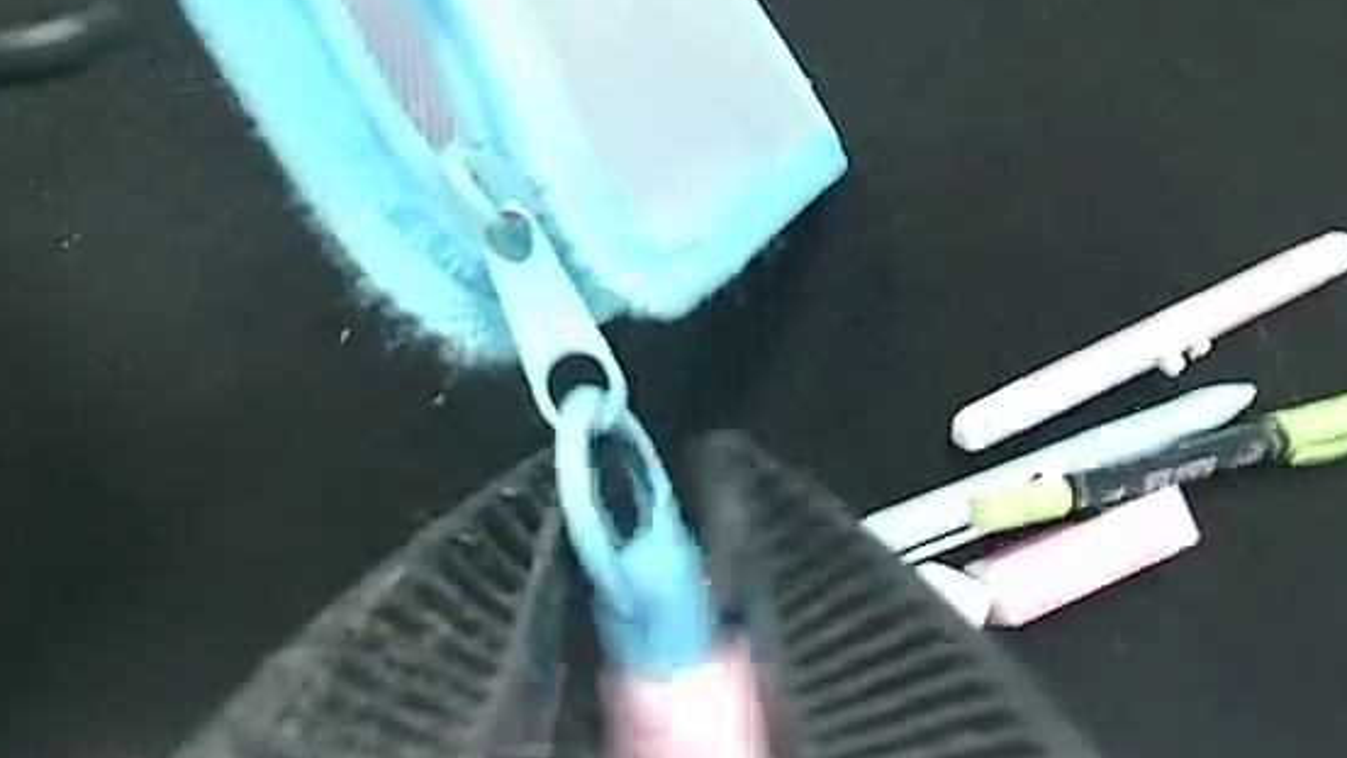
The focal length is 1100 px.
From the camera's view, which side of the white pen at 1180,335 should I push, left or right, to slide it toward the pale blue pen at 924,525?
right

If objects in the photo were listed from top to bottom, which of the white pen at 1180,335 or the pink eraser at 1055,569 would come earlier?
the white pen

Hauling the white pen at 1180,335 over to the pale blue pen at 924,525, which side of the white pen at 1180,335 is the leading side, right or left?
left

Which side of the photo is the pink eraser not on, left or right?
left

